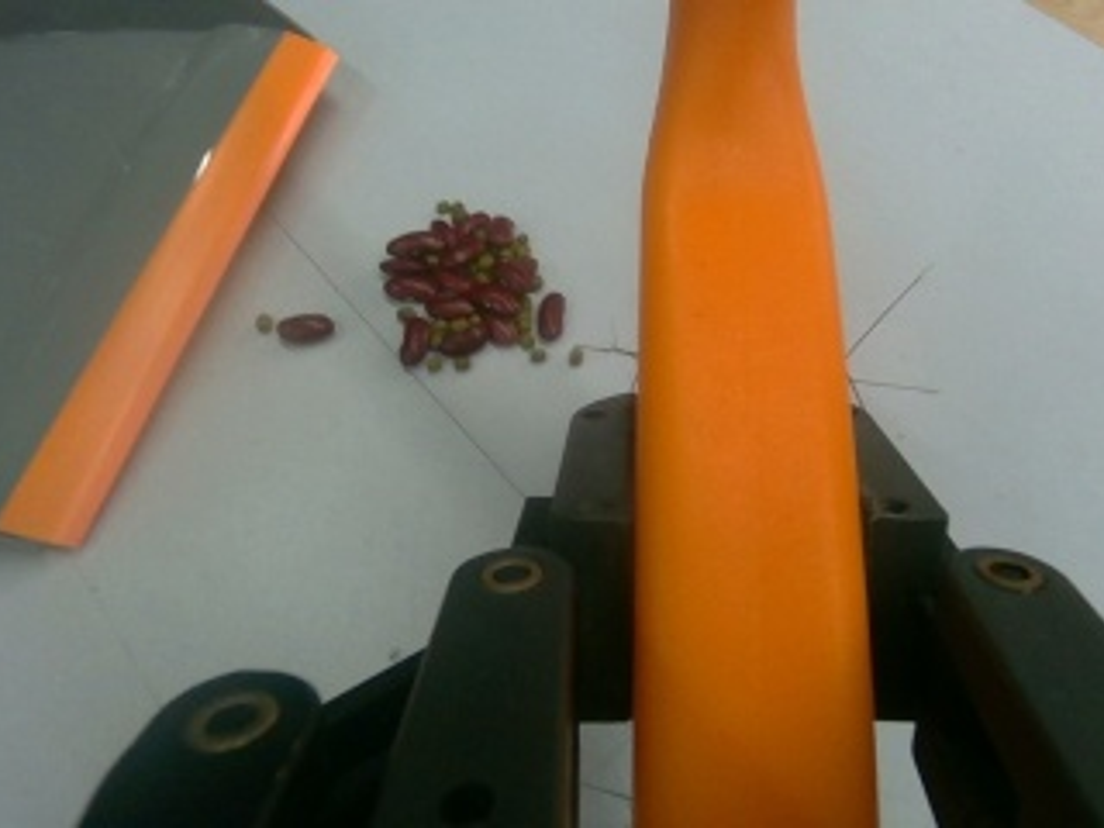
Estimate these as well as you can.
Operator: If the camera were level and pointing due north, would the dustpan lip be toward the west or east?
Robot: west
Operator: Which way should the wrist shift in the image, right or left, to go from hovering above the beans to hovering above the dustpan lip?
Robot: left
